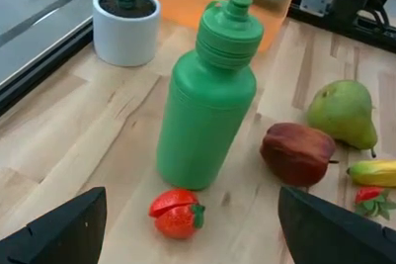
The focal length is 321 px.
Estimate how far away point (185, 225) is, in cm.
28.3
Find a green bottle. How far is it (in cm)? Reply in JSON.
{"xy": [208, 100], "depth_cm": 24.8}
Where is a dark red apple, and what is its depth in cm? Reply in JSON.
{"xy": [298, 154], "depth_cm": 33.5}
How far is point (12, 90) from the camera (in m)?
0.384
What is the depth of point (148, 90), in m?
0.442
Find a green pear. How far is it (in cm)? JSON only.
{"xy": [343, 112], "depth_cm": 38.9}
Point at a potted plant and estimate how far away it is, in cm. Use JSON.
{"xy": [126, 21], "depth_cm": 41.4}
